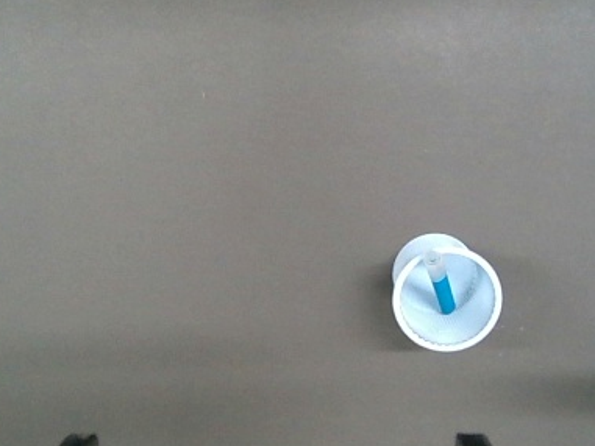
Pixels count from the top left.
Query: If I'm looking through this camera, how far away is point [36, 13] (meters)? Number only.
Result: 0.593
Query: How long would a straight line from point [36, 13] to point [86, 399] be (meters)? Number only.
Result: 0.397
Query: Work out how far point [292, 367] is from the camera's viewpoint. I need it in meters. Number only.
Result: 0.621
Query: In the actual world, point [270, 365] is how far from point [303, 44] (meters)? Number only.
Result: 0.322
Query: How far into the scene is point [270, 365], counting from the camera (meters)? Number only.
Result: 0.622
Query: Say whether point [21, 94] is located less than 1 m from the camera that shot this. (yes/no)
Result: yes
